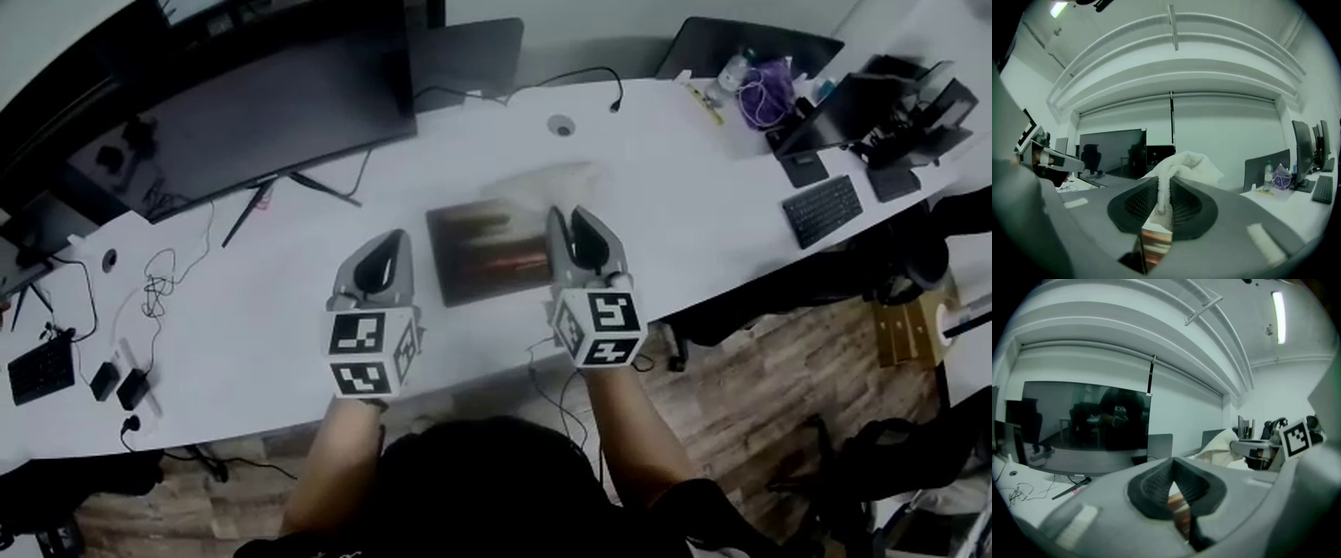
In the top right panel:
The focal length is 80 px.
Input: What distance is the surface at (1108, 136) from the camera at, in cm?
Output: 39.4 cm
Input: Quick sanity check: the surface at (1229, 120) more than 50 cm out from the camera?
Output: yes
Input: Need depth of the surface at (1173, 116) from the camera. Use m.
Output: 0.769 m
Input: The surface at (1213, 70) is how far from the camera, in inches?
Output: 24.6 in
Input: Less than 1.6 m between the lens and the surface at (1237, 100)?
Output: yes
